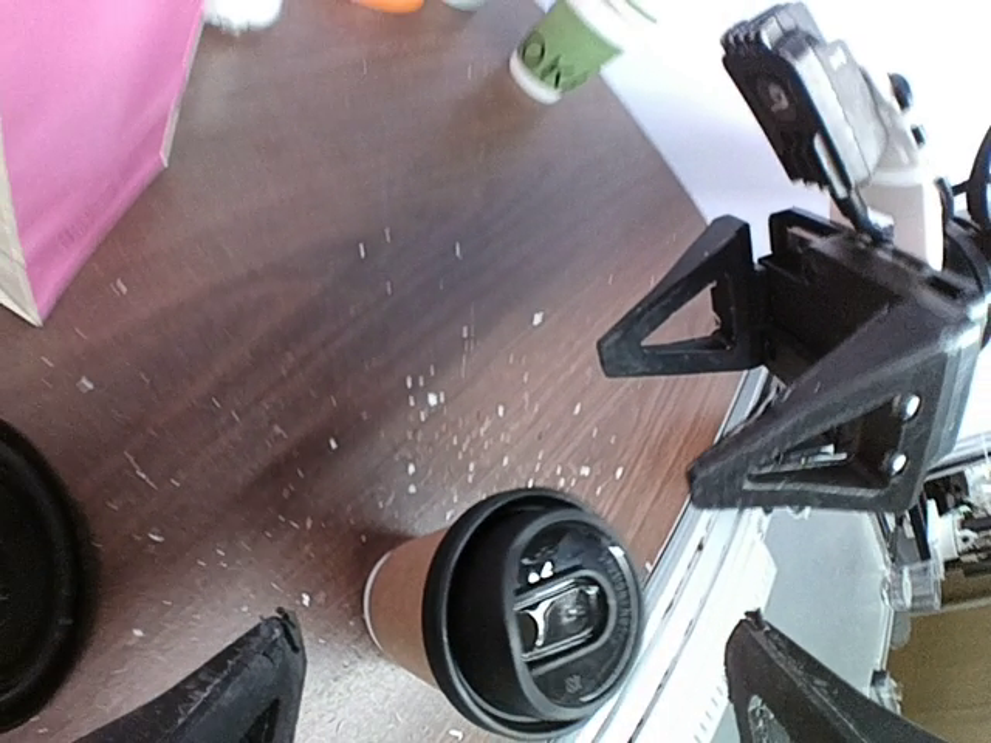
**Question:** In the approach direction, what's the distance between the fingertips and the cup @ (511, 607) in inches?
**Answer:** 1.4

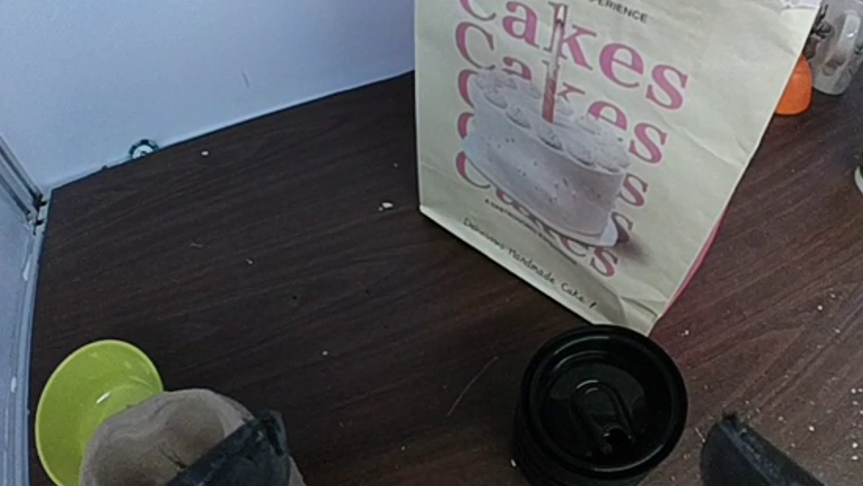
**Question:** In the approach direction, what's the distance between the fingertips and the lime bowl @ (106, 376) in inches?
**Answer:** 5.4

